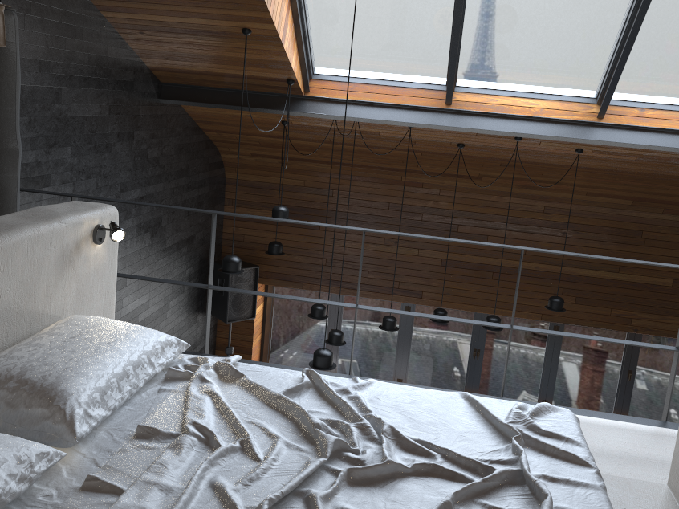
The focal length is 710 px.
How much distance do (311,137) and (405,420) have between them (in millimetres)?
5624

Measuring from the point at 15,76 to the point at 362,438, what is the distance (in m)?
2.46

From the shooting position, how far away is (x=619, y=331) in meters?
9.12

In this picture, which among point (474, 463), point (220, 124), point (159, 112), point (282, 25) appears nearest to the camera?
point (474, 463)

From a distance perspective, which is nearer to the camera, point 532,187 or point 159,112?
point 159,112

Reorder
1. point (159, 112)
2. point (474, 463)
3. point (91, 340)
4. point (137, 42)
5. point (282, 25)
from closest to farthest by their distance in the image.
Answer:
point (474, 463) → point (91, 340) → point (282, 25) → point (137, 42) → point (159, 112)

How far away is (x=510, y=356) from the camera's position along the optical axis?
940 cm

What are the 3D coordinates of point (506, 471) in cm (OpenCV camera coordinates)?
(47, 61, 203)

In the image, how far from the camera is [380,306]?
31.3 feet

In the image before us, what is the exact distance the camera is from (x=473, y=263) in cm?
876

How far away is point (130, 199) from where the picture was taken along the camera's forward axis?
6337 mm

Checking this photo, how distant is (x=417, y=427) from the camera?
233 cm

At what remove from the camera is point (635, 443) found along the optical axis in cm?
382

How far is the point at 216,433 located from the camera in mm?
2108

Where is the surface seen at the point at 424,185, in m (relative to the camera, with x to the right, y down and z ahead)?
(1.02, -0.83, 8.52)

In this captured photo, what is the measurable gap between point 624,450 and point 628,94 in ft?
11.7

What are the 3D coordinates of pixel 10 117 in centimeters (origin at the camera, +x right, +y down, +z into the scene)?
(-158, -66, 340)

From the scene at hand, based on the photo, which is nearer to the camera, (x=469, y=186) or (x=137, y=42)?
(x=137, y=42)

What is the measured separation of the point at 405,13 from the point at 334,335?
3.06m

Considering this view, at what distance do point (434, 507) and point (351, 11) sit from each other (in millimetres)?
4839

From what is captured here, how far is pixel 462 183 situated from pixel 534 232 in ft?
3.55

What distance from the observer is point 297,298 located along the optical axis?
4.40 meters
